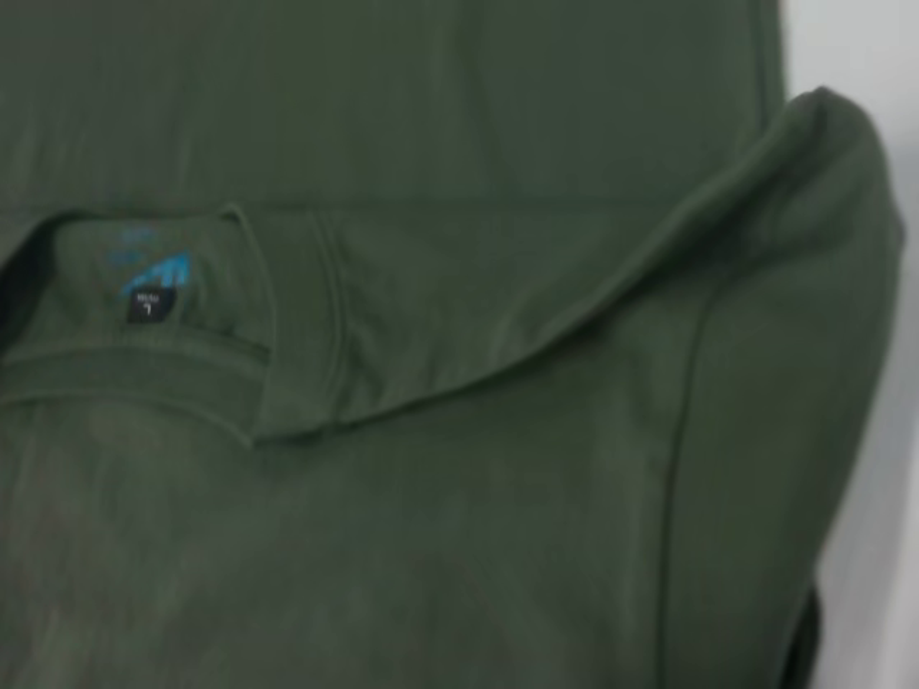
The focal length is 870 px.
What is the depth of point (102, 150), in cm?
37.7
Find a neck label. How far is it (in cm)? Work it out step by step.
Position in the image: (152, 294)
Endpoints: (152, 284), (152, 322)
Apparent span = 322 - 284 = 38 px
Actual span: about 1.5 cm
Distance from the camera = focal length * actual span / apparent span = 870 * 1.5 / 38 = 34.3 cm
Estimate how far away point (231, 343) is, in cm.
31.3
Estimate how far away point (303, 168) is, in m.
0.328
